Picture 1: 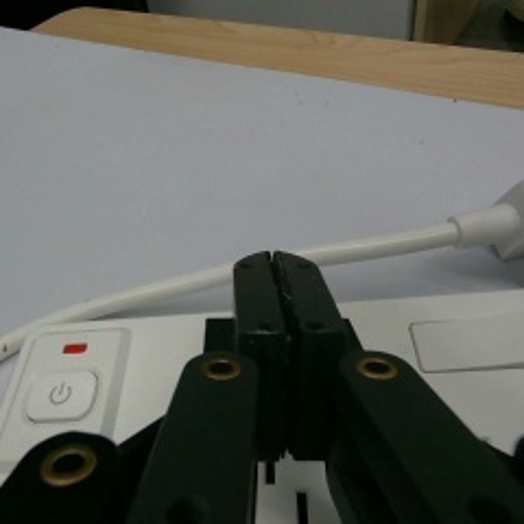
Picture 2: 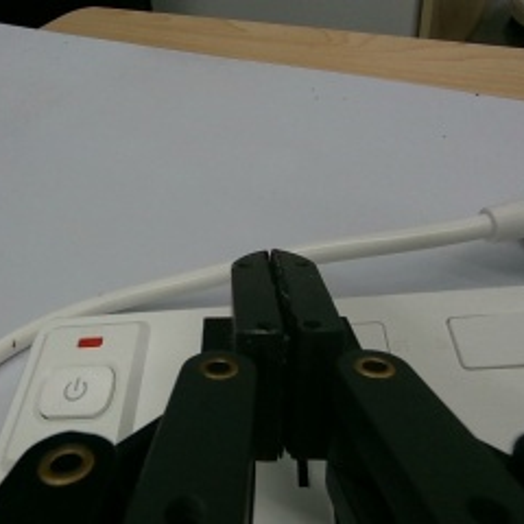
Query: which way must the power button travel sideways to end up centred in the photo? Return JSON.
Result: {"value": "right"}
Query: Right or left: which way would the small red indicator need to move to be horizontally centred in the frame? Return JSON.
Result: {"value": "right"}
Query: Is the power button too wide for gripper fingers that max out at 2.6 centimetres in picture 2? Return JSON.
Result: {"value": false}
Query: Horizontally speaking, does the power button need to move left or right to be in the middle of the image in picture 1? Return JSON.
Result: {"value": "right"}
